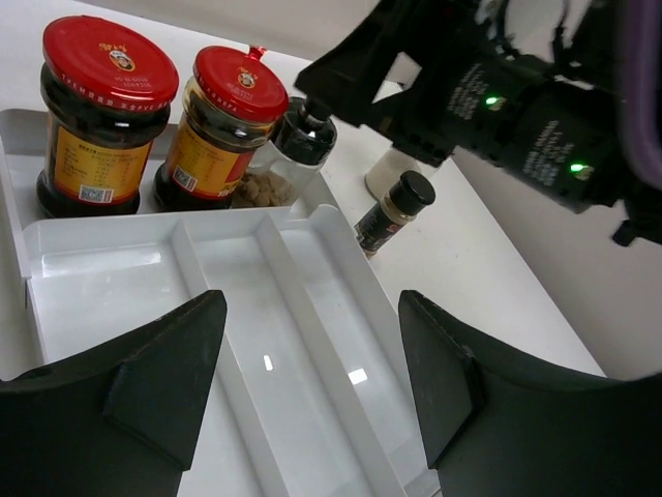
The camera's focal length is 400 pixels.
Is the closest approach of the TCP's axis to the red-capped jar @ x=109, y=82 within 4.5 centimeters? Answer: No
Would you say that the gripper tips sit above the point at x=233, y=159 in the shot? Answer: No
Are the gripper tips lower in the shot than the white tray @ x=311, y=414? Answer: No
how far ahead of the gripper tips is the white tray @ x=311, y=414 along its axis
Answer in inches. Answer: Around 0.7 inches
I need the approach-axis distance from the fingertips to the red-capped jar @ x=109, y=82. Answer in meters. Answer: Around 0.112 meters
